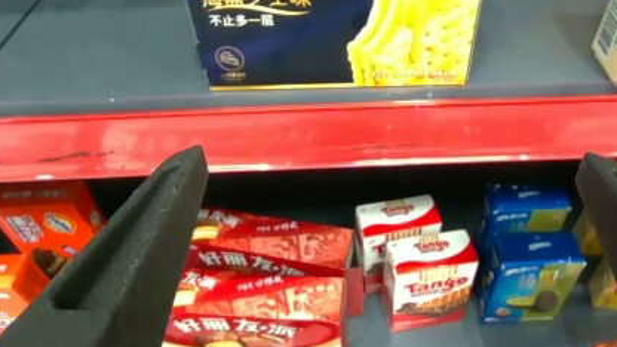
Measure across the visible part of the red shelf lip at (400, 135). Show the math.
Physical span ≈ 4.4 cm
Edge pixels: (399, 100), (402, 163)
Span in the image = sqrt((402 - 399)^2 + (163 - 100)^2) = 63 px
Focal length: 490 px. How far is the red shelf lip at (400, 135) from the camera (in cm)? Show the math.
Depth = focal length * physical span / span in the image = 490 * 4.4 / 63 = 34.2 cm
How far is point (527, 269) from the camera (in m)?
0.51
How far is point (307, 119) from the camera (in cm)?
31.2
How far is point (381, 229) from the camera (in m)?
0.57
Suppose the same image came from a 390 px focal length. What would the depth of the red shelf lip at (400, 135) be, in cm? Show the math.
Depth = focal length * physical span / span in the image = 390 * 4.4 / 63 = 27.2 cm
